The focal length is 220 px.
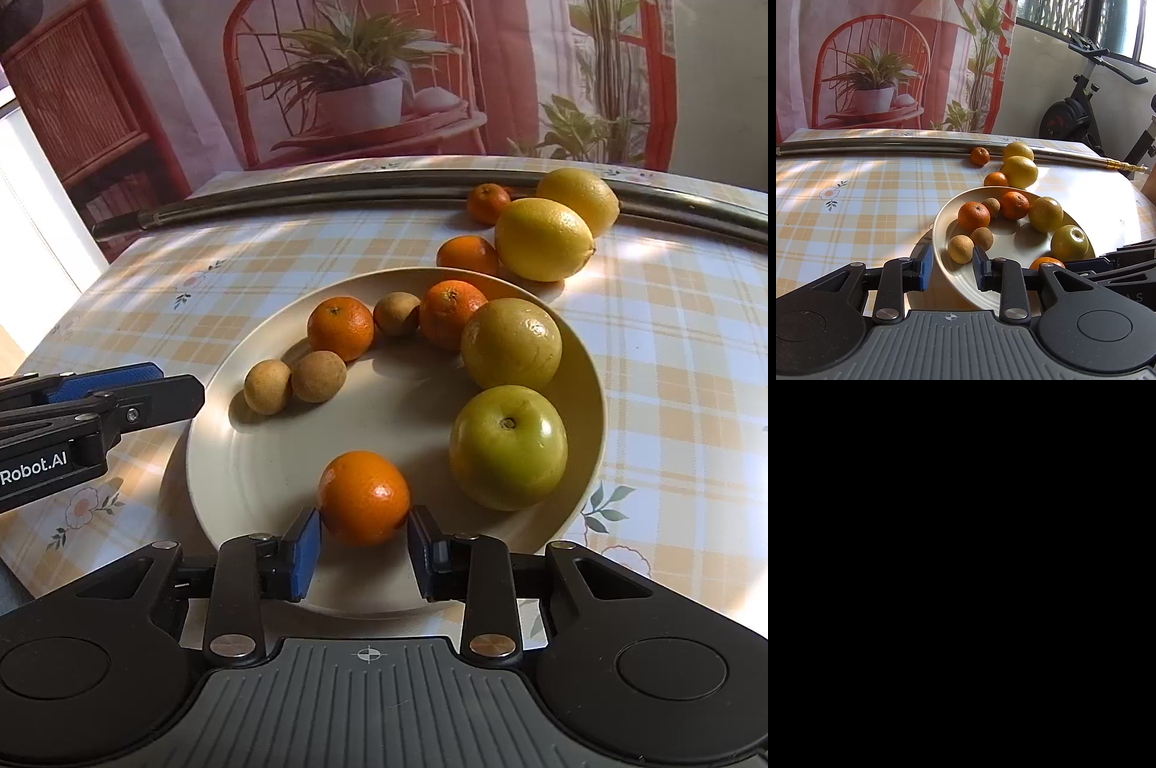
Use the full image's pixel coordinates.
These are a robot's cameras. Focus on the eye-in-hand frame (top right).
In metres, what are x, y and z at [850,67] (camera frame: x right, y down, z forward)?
(-0.322, -0.357, 0.489)

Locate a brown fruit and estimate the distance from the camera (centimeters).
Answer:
(960, 249), 20.3 centimeters

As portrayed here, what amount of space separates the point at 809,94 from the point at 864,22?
0.845 ft

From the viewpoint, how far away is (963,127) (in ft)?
3.26

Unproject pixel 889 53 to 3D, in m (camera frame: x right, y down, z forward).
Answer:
(-0.227, -0.427, 0.552)

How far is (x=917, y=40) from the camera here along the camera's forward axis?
58.9 centimetres

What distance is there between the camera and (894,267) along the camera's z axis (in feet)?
0.29

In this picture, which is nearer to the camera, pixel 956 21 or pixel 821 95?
pixel 821 95

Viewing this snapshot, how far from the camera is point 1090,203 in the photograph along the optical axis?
36.3 centimetres

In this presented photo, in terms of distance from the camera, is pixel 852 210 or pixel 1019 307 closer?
pixel 1019 307

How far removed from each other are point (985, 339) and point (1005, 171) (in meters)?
0.30

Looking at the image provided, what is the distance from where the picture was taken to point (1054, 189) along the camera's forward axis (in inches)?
14.89

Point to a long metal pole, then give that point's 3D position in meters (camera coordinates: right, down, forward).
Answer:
(868, 144), at (-0.176, -0.083, 0.364)

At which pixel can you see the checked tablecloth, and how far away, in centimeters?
(809, 204), 24.1 centimeters

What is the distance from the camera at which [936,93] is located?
0.79 meters

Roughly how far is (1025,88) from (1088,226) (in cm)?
136.8

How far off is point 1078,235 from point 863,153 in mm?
372

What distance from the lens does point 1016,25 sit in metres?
1.14

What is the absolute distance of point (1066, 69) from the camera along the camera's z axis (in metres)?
1.34

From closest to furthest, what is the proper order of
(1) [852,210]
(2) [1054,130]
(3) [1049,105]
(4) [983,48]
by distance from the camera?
(1) [852,210] < (4) [983,48] < (2) [1054,130] < (3) [1049,105]

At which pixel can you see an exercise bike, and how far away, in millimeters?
(1087, 117), 1064 millimeters
